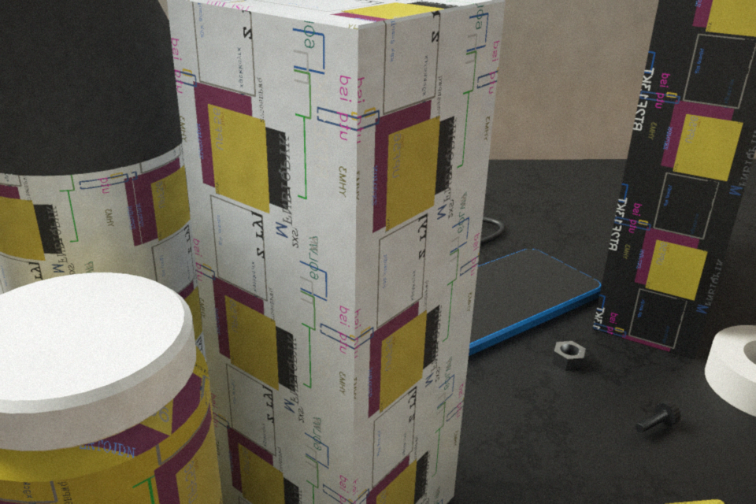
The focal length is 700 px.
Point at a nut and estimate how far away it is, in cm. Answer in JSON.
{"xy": [568, 356], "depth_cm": 38.2}
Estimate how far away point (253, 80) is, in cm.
18.7
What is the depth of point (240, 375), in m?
0.245
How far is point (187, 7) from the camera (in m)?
0.193
